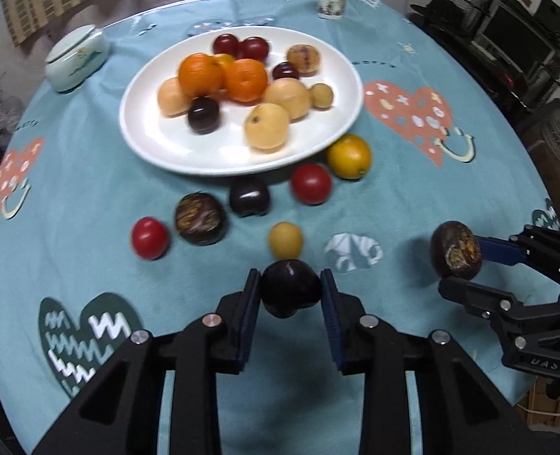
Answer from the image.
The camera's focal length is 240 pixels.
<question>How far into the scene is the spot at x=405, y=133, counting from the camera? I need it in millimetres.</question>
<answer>228 millimetres</answer>
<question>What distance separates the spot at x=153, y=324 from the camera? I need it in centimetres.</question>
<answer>15.1 centimetres</answer>
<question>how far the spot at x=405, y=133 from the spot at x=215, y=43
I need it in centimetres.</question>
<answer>25.0 centimetres</answer>
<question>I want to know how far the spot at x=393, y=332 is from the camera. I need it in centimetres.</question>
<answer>6.9 centimetres</answer>
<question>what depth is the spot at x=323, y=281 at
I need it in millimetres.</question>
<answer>112 millimetres</answer>
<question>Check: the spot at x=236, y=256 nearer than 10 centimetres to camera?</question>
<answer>no</answer>
